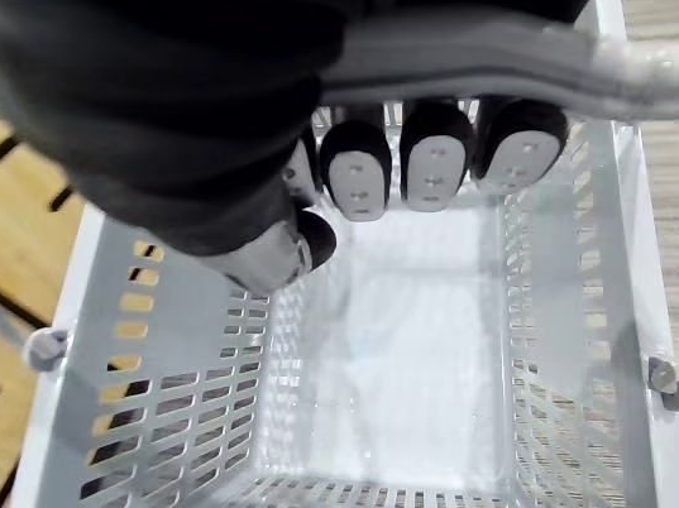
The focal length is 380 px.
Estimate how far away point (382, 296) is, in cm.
36.8
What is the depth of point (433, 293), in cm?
36.1
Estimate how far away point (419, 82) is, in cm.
6.9
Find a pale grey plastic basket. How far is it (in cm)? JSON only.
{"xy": [459, 363], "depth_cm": 34.0}
